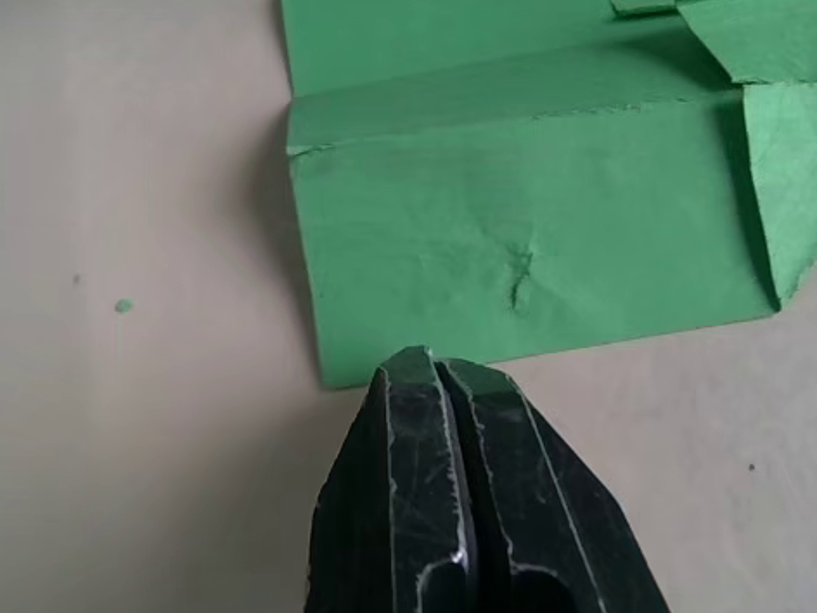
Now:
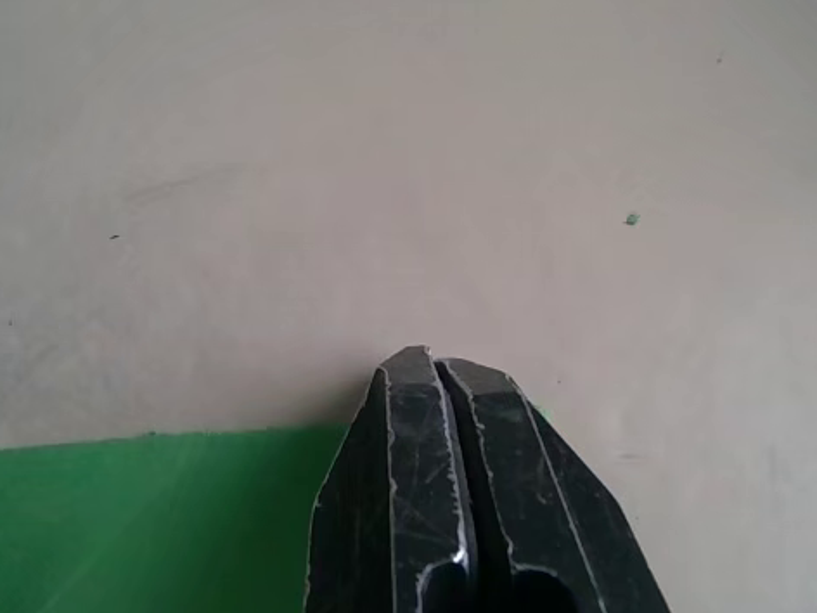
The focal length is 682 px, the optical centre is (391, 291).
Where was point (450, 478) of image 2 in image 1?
on the gripper
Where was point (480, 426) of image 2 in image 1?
on the gripper
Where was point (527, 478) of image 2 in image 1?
on the gripper
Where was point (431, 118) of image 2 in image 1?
out of view
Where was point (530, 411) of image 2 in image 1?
on the gripper
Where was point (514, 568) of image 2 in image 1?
on the gripper
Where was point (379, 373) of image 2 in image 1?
on the gripper
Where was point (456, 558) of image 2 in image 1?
on the gripper
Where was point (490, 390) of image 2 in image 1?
on the gripper
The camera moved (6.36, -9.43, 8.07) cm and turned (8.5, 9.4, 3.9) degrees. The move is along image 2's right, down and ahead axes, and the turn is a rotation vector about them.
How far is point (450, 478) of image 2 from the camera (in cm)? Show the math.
In image 1: it moves with the camera, so can't triangulate
Depth ≈ 6.5 cm
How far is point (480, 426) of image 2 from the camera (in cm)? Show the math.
In image 1: it moves with the camera, so can't triangulate
Depth ≈ 7.2 cm
